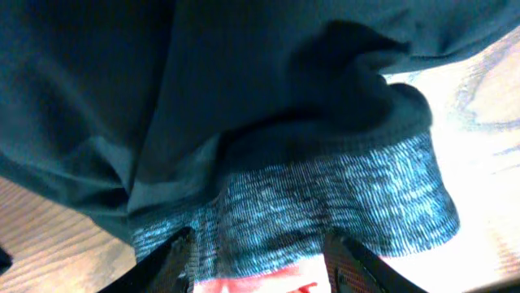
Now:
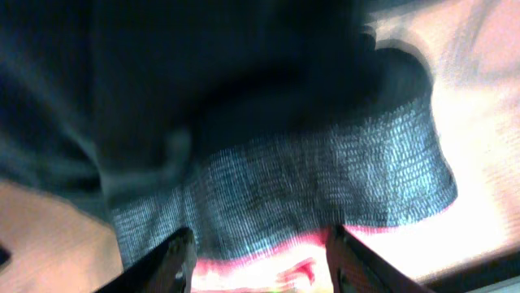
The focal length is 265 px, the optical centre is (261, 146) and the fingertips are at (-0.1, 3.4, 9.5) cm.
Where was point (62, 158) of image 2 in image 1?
[92, 173]
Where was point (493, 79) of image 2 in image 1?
[491, 129]
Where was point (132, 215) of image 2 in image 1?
[153, 229]
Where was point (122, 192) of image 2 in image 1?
[146, 209]
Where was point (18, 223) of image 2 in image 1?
[23, 227]
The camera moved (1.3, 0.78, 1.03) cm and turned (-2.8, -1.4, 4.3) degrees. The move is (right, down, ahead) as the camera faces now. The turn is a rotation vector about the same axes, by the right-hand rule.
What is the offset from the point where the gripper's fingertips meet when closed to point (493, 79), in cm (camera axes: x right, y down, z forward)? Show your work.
In image 1: (491, 129)
Lens distortion: small
Corrected for the turn = (491, 129) rotated by (2.8, 1.4, -4.3) degrees = (502, 97)
Disparity in y = 97 - 79 = 18 px
Pixels from centre = 97 - 146 = -49 px
Depth = (focal length * move down - pixels from centre * move ahead) / disparity = (265 * 0.78 - (-49) * 1.03) / 18 = (206.7 - (-50.47)) / 18 = 257.17 / 18 = 14.3 cm
Right of the camera ~ 12.7 cm
Down from the camera ~ -3.7 cm
From the fingertips = (right, down, depth) - fingertips = (12.7, -3.7, 14.3) - (-0.1, 3.4, 9.5) = (12.8, -7.1, 4.8) cm
Between the fingers? no
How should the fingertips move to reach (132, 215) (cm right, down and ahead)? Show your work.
In image 1: (153, 229)
Lens distortion: small
Corrected for the turn = (153, 229) rotated by (2.8, 1.4, -4.3) degrees = (168, 222)
Disparity in x = 168 - 132 = 36 px
Pixels from centre = 168 - 261 = -93 px
Depth = (focal length * move right - pixels from centre * move ahead) / disparity = (265 * 1.3 - (-93) * 1.03) / 36 = (344.5 - (-95.79)) / 36 = 440.29 / 36 = 12.2 cm
Right of the camera = (x - centre x) * depth / focal length = (132 - 261) * 12.2 / 265 = -5.9 cm
Down from the camera = (y - centre y) * depth / focal length = (215 - 146) * 12.2 / 265 = 3.2 cm
From the fingertips = (right, down, depth) - fingertips = (-5.9, 3.2, 12.2) - (-0.1, 3.4, 9.5) = (-5.8, -0.2, 2.7) cm
Between the fingers? no
